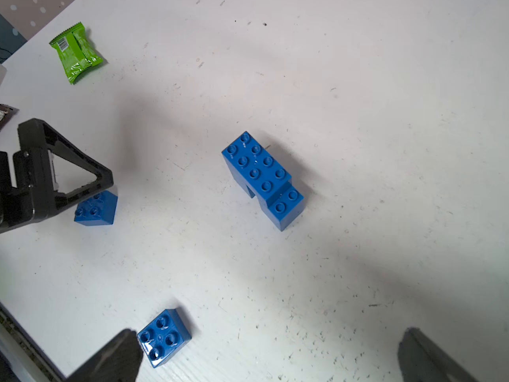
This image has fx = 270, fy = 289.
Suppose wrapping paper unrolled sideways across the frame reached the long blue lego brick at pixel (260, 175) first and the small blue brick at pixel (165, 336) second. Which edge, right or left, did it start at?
right
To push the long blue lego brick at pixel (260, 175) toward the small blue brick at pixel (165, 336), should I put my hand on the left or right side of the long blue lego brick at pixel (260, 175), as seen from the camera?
right
